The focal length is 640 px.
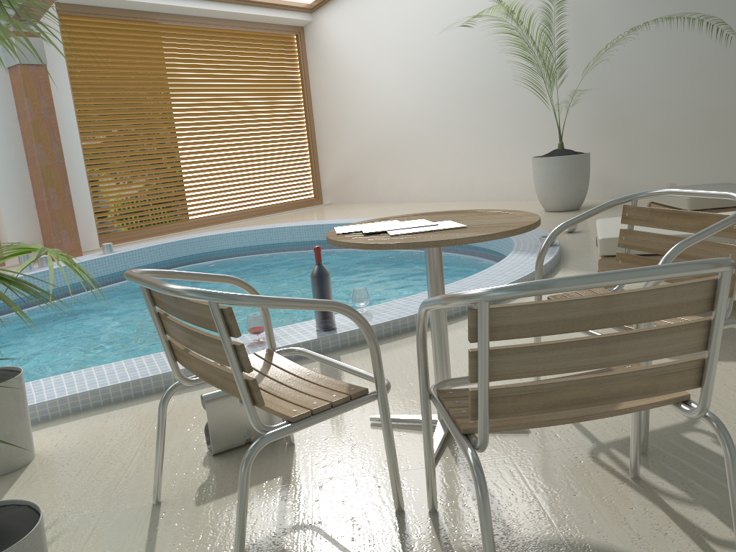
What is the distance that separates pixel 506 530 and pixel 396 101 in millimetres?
8901

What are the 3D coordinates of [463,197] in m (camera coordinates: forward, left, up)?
(9.47, -1.43, 1.17)

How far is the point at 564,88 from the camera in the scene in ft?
26.8

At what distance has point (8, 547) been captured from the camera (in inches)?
47.9

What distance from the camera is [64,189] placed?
24.2 ft

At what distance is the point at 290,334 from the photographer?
3273mm

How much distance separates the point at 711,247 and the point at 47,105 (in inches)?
284

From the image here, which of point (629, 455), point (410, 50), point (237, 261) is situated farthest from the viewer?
point (410, 50)

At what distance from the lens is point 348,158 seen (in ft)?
35.3

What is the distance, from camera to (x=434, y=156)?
965cm

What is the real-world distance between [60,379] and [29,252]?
78 cm

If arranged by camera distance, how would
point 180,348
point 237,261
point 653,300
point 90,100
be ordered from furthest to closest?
point 90,100
point 237,261
point 180,348
point 653,300

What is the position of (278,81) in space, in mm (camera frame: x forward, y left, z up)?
(10746, 1509, 3278)

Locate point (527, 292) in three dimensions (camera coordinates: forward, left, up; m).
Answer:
(1.15, -0.29, -0.03)

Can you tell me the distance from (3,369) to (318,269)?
145cm

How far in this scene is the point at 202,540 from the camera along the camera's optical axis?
1.72m

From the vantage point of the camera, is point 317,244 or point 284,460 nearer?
point 284,460

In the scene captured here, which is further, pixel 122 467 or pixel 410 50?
pixel 410 50

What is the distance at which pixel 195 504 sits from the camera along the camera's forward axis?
1899 millimetres

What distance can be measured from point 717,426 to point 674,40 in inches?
281

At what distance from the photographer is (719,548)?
149cm

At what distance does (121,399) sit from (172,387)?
3.39 feet

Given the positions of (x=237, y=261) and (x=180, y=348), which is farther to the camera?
(x=237, y=261)
